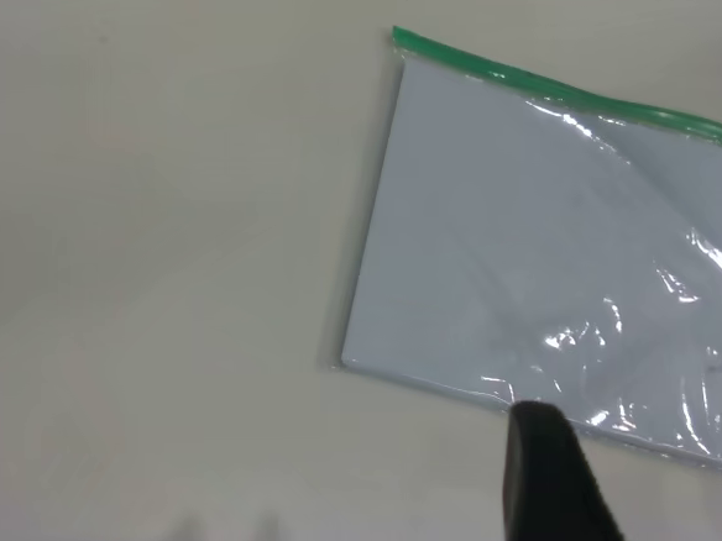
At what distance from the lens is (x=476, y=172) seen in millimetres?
466

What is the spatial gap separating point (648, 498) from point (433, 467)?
0.131 metres

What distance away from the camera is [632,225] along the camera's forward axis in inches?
18.40

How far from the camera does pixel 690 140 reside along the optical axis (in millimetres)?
469

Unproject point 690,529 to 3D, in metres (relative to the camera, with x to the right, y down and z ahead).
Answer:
(0.189, 0.149, 0.434)

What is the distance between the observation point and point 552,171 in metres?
0.472

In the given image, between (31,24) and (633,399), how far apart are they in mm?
401

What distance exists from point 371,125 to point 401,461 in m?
0.200

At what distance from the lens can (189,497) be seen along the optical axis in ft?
1.213

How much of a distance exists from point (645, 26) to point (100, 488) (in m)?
0.433

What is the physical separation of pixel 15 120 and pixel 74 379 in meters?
0.143

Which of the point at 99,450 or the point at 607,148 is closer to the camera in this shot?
the point at 99,450

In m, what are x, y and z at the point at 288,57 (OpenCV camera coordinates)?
(-0.043, -0.127, 0.456)

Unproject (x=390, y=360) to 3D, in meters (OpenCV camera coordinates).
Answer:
(0.016, 0.050, 0.421)

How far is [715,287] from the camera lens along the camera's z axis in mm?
457

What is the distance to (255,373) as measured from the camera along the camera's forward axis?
1.312ft

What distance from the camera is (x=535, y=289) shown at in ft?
1.495

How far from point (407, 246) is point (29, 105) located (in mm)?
219

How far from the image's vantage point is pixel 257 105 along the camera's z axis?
1.463ft

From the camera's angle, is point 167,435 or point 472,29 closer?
point 167,435
